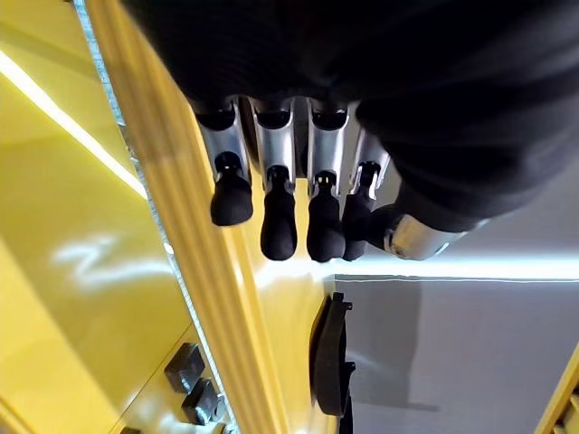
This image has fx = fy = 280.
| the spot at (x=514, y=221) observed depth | 884 millimetres |
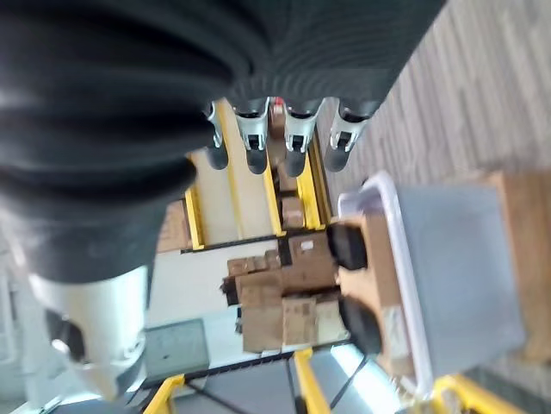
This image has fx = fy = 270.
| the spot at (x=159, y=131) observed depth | 61 millimetres |
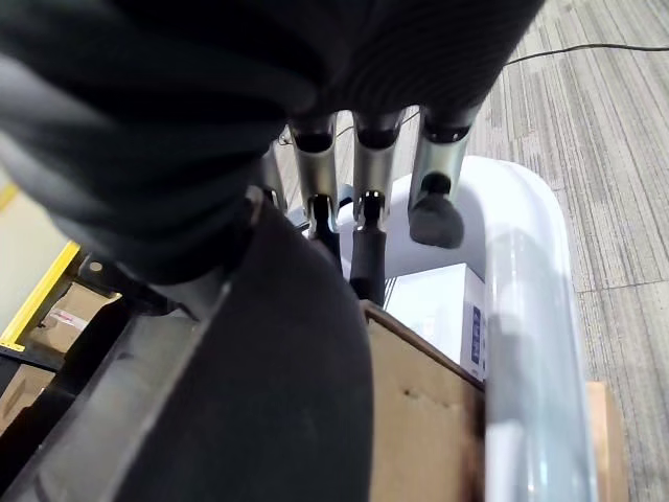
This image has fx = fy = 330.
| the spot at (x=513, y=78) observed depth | 861 millimetres |
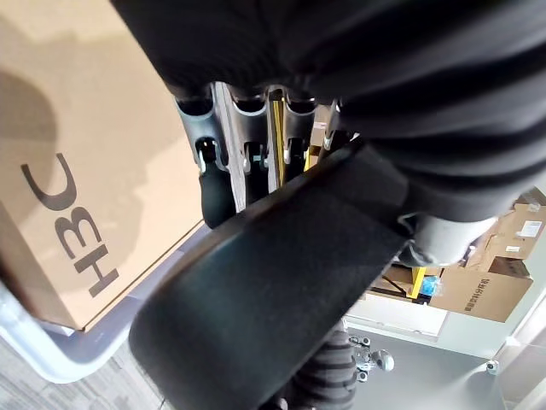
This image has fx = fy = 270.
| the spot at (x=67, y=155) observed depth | 258 millimetres |
